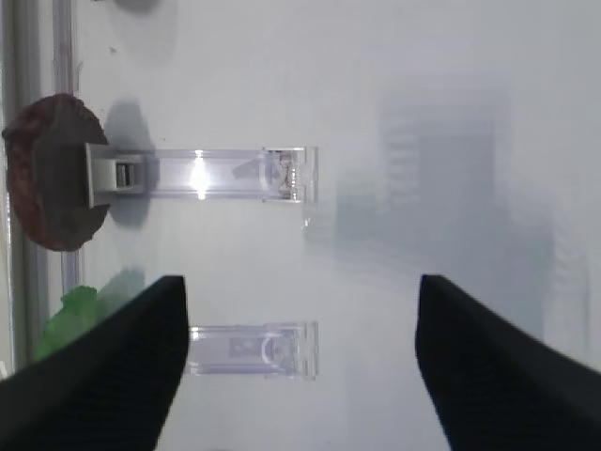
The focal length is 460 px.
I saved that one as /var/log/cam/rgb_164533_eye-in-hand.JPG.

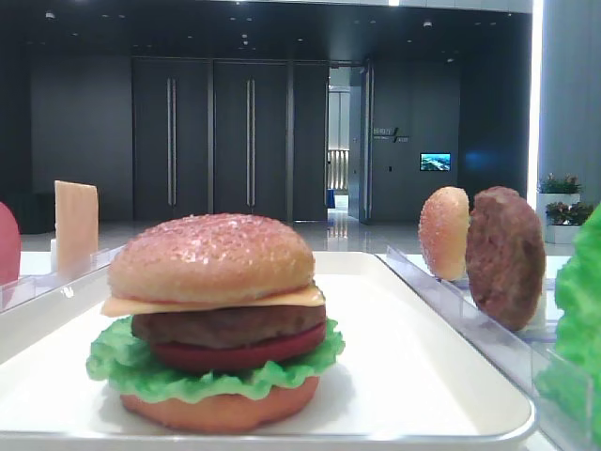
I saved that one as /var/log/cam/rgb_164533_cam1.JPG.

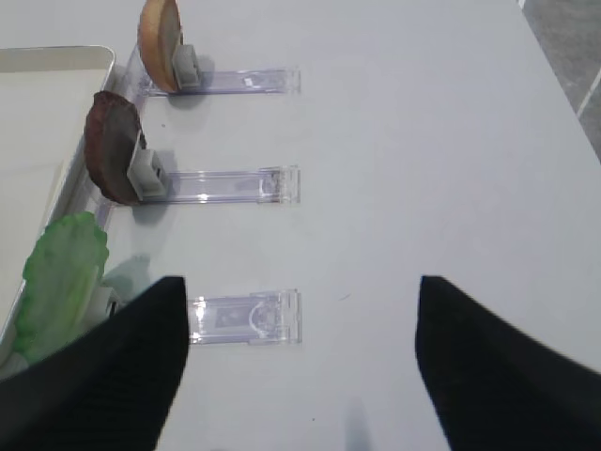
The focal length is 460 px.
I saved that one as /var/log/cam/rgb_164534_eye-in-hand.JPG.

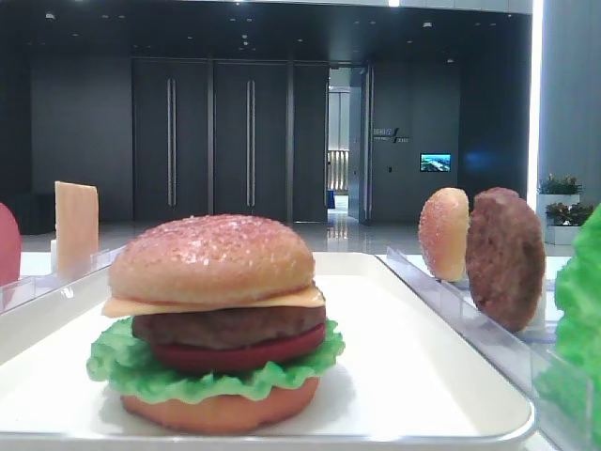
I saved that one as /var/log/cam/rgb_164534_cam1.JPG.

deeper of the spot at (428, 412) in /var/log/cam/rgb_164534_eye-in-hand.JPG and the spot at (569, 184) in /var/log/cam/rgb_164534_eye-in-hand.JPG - the spot at (569, 184) in /var/log/cam/rgb_164534_eye-in-hand.JPG
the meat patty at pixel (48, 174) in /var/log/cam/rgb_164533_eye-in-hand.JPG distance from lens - 238 mm
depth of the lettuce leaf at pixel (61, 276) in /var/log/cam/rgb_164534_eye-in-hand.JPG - 278 mm
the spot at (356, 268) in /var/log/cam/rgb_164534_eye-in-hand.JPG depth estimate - 362 mm
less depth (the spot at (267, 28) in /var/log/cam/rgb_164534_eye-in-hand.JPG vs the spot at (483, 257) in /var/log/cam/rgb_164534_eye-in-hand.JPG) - the spot at (483, 257) in /var/log/cam/rgb_164534_eye-in-hand.JPG
